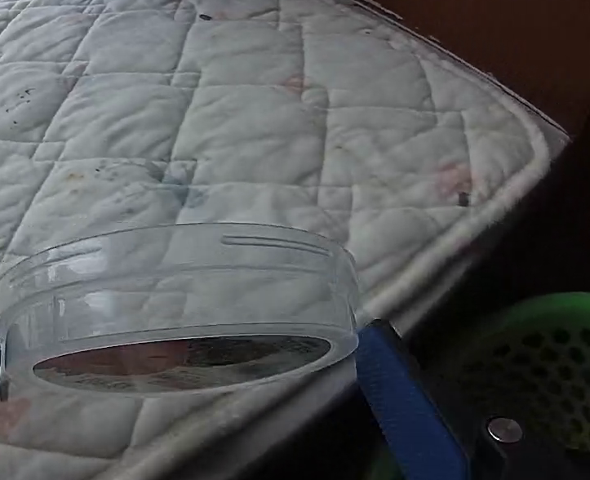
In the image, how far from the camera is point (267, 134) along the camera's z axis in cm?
26.1

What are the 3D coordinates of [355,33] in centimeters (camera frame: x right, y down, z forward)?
(4.6, -13.9, 32.3)

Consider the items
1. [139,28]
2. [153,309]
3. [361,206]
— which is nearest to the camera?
[153,309]

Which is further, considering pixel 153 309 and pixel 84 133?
pixel 84 133

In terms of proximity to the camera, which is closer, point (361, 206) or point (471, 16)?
point (361, 206)

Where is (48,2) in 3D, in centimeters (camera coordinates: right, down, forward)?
(-19.5, -19.6, 34.2)

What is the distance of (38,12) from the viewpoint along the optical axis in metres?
0.33

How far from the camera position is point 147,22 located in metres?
0.32

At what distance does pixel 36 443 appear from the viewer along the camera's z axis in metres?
0.16

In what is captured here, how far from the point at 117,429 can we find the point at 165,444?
1.9 cm

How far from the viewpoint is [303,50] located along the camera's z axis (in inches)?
12.12

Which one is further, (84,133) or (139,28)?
(139,28)

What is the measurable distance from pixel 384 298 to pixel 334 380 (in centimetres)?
4.0

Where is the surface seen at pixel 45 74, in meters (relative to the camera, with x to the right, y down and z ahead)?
(-0.160, -0.108, 0.286)

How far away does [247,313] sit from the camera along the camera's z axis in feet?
0.31

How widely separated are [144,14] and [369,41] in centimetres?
16.3

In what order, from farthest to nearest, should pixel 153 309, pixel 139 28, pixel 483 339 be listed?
1. pixel 139 28
2. pixel 483 339
3. pixel 153 309

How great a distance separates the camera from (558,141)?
0.918 feet

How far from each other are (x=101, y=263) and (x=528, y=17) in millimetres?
284

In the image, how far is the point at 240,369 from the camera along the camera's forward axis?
12.8 cm

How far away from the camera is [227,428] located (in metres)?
0.18

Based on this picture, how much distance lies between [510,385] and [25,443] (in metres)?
0.31

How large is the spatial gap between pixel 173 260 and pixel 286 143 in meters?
0.17
